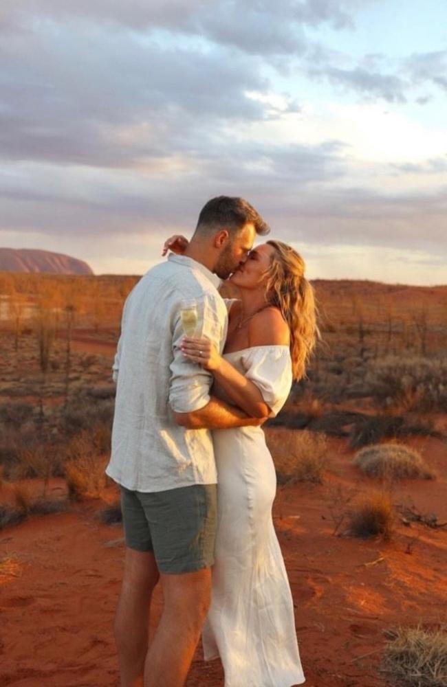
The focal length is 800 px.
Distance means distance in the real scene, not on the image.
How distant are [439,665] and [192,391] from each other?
241 cm

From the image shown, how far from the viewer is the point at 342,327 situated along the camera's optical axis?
34188 mm

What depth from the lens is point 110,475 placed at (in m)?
3.10

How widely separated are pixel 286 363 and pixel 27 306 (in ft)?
113

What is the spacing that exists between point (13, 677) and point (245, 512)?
6.79ft

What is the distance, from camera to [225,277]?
3.10m

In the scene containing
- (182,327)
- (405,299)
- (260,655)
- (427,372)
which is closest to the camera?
(182,327)

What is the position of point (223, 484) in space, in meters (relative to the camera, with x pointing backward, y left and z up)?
(-3.04, 0.00, -0.54)

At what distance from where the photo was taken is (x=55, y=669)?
434 cm

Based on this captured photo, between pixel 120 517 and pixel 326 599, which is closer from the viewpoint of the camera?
pixel 326 599

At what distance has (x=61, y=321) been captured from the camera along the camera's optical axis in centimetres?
3031

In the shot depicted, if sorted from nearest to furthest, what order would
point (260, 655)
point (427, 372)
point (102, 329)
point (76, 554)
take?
point (260, 655)
point (76, 554)
point (427, 372)
point (102, 329)

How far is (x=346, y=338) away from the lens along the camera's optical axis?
30.2m

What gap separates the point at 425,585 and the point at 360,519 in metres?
1.11

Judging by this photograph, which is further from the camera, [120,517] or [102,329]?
[102,329]

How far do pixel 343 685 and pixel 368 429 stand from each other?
763 centimetres

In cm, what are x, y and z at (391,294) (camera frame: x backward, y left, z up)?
(-6259, -1316, 385)

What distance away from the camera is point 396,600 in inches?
214

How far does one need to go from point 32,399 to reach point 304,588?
12269mm

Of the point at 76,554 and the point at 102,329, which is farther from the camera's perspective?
the point at 102,329

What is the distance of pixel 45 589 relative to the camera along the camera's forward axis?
18.5ft

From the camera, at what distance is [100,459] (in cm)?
932

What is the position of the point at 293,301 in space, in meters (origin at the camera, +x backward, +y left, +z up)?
(-3.15, -0.28, 0.16)
